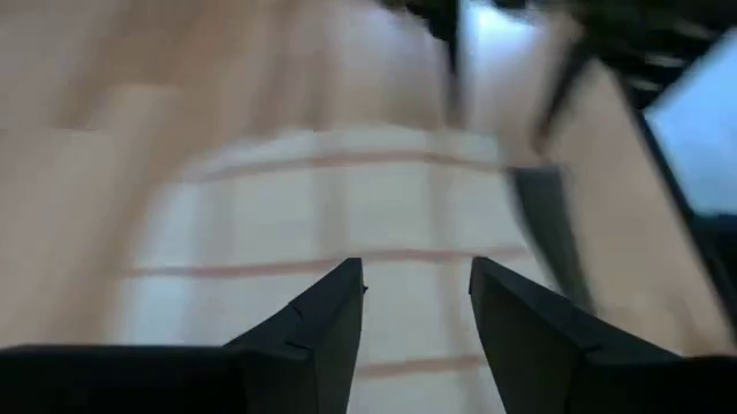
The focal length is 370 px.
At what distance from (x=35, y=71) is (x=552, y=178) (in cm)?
41.3

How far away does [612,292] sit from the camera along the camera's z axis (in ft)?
0.81

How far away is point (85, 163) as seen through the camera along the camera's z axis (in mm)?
255

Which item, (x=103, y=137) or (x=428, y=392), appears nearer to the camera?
(x=428, y=392)

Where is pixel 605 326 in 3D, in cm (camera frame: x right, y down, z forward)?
(4.1, 2.0, 6.5)

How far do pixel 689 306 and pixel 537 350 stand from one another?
0.26 metres

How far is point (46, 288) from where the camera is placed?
0.699ft

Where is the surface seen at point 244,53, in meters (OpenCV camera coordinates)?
(-0.111, -0.137, 0.323)

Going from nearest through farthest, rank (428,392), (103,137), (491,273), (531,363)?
(531,363)
(491,273)
(428,392)
(103,137)

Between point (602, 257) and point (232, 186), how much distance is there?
0.26m

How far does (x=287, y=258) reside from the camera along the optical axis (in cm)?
23.5

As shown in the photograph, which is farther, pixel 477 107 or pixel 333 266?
pixel 477 107

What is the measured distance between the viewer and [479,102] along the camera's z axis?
323mm

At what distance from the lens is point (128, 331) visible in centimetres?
20.6

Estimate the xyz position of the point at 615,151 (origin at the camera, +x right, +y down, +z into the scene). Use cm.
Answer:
(20.6, -5.0, 31.2)

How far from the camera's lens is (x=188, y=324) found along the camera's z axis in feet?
0.69

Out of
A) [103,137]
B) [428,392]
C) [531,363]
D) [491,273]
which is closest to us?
[531,363]

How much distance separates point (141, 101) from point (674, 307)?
1.346 ft

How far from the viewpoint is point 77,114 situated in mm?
274

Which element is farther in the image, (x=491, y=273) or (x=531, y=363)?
(x=491, y=273)

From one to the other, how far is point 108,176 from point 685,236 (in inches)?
16.45

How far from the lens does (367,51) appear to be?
0.34 metres

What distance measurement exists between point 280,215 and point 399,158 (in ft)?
0.32
